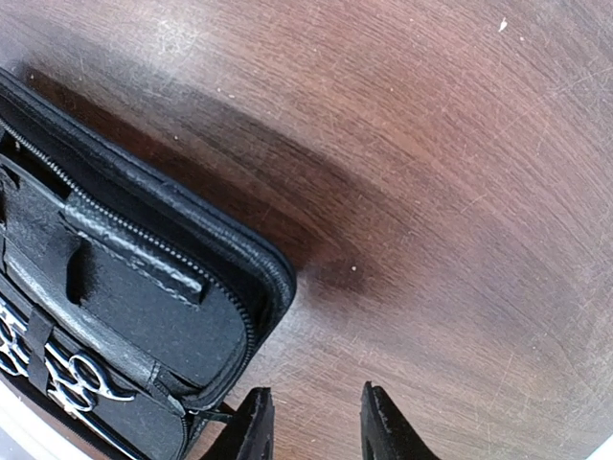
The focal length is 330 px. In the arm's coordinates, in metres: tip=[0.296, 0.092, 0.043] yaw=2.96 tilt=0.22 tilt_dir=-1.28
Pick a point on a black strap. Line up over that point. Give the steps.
Black strap: pixel (41, 325)
Going straight down, the gripper lands at: (324, 344)
Gap right in the picture ≈ -0.157 m
Gap up in the picture ≈ -0.007 m (as if seen from straight overhead; perspective puts the point's pixel above the landing spot)
Picture right, in the arm's axes = (cos(yaw), sin(yaw)) = (cos(2.96), sin(2.96)) = (-0.984, 0.181)
Picture up, in the arm's axes = (-sin(yaw), cos(yaw)) = (-0.181, -0.984)
Move = gap right × picture right + gap up × picture up = -0.157 × (-0.984, 0.181) + (-0.007) × (-0.181, -0.984) = (0.156, -0.022) m
Target = tip + move = (0.296, 0.092) + (0.156, -0.022) = (0.452, 0.070) m
Distance to move = √(0.156² + (-0.022)²) = 0.158 m
Lined up already (within 0.02 m)? 0.158 ≥ 0.02, so no
